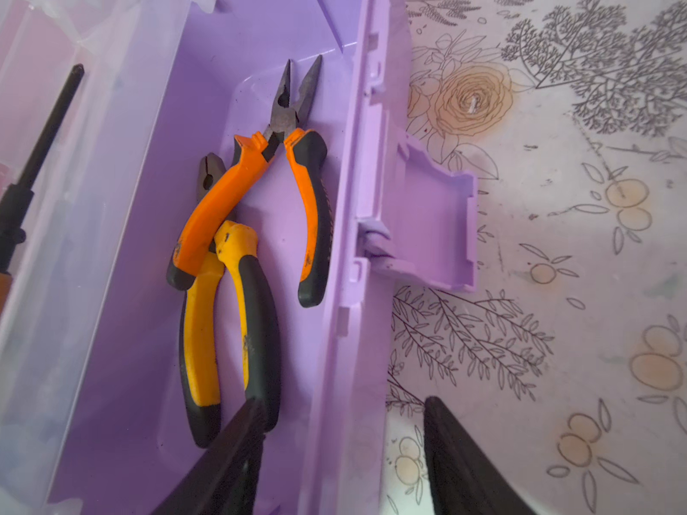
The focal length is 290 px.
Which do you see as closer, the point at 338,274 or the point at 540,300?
the point at 338,274

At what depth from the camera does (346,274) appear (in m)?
0.082

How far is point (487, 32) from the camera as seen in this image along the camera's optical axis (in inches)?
6.07

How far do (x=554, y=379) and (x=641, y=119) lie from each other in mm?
105

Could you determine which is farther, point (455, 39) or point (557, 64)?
point (455, 39)

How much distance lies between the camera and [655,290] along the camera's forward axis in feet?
0.341

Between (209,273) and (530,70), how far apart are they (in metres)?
0.198

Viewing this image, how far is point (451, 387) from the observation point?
123mm

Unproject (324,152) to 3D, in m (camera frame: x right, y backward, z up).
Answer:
(-0.011, -0.163, 0.056)

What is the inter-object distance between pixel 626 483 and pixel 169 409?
0.215 metres

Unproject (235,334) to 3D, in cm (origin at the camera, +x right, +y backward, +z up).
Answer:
(-6.3, -17.0, -4.2)

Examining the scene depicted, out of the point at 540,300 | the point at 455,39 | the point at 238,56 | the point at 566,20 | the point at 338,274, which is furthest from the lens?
the point at 238,56

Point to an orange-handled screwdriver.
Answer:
(3, 223)

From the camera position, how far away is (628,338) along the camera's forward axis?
4.10 inches

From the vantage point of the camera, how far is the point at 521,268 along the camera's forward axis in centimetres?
12.3

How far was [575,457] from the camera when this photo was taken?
0.103m

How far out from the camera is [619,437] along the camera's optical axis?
100 mm

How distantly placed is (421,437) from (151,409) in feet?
0.506
